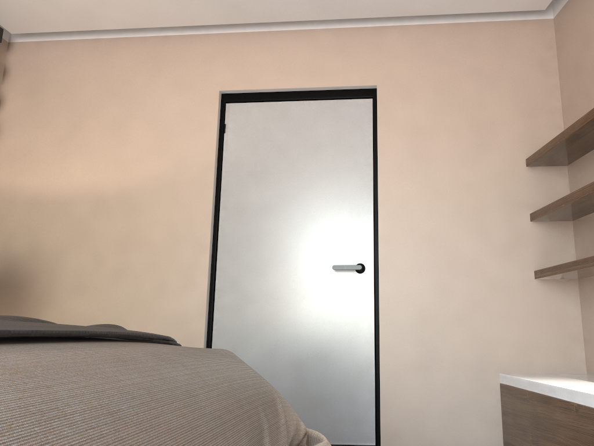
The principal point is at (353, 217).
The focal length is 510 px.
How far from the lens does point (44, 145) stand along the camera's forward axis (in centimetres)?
325

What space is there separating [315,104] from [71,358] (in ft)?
8.94

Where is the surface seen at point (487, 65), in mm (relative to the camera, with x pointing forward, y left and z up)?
(3132, -826, 935)

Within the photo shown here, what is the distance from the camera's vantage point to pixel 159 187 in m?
3.13

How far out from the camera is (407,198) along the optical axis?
2991 mm

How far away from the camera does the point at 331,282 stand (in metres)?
2.97

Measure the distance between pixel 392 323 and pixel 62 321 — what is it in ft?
6.34

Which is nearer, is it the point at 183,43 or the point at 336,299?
the point at 336,299

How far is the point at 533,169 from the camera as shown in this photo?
2.97 meters

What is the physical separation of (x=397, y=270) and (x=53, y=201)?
7.09ft

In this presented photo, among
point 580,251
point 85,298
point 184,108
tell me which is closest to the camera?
point 580,251

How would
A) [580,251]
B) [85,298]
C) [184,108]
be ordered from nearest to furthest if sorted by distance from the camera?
[580,251], [85,298], [184,108]

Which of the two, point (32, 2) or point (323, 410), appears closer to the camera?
point (323, 410)

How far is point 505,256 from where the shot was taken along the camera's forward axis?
288 cm

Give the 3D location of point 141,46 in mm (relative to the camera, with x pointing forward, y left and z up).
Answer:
(3349, 1389, 1126)

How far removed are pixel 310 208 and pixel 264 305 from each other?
0.63 m

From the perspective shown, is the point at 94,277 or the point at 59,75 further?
the point at 59,75

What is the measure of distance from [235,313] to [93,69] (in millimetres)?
1865

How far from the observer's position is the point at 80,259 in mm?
3066

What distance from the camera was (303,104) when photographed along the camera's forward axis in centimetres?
323

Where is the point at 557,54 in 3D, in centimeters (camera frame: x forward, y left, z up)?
(310, -124, 99)

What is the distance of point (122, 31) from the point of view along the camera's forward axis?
3.38 m

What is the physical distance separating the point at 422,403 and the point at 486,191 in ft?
4.06
